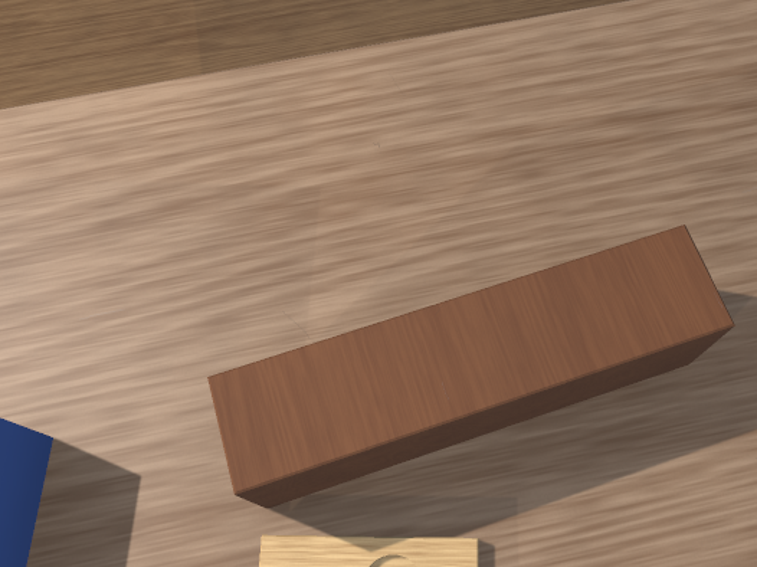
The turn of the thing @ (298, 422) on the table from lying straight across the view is 17 degrees.
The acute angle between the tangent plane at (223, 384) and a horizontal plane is 0 degrees.
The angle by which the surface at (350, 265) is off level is 0 degrees.
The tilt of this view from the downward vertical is 20 degrees.
